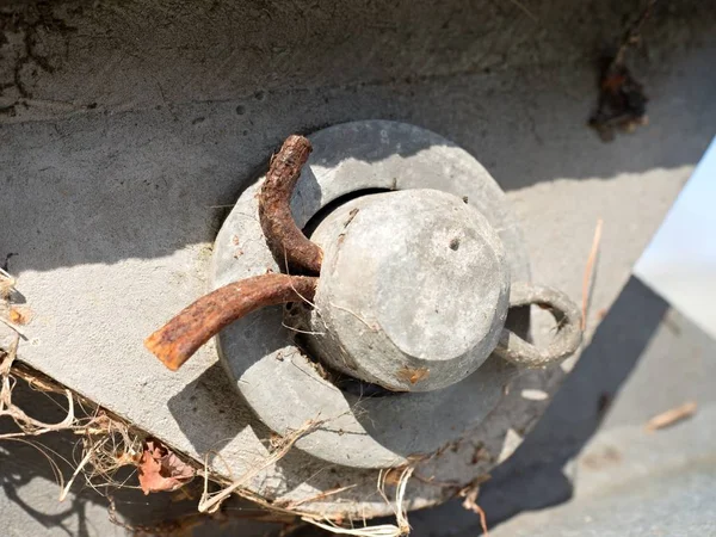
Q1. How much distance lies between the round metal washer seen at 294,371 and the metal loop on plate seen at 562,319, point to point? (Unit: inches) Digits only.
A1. 1.8

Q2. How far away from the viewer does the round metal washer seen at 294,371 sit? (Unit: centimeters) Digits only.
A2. 19.3

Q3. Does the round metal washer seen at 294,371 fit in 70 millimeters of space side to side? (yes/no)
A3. Yes.

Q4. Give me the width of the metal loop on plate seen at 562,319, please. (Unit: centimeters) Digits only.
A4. 1.3

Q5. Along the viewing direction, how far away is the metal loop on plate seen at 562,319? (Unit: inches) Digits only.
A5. 8.1

